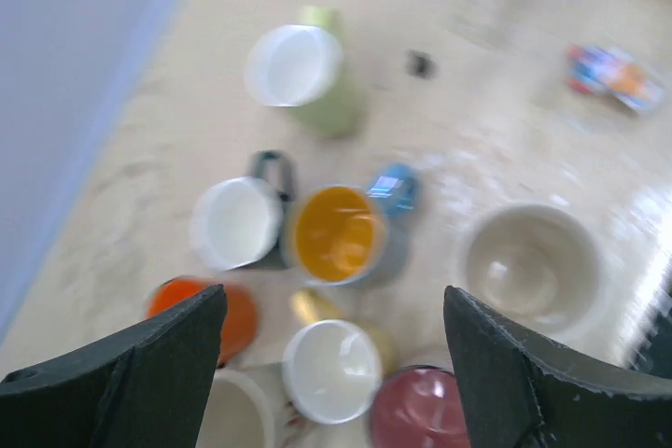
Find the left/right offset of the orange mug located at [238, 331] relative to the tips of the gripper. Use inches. 4.6 in left
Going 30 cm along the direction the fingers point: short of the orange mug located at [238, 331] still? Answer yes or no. no
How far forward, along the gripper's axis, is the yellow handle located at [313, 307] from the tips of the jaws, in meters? 0.099 m
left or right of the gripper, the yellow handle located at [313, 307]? left
